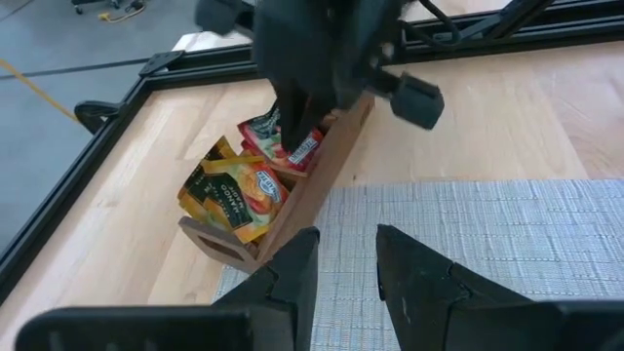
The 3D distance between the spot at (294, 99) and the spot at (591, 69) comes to 0.339 m.
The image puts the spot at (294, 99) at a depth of 0.230 m.
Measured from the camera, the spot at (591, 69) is 0.339 m away.
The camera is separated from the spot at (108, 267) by 0.302 m.
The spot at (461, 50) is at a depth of 0.394 m.
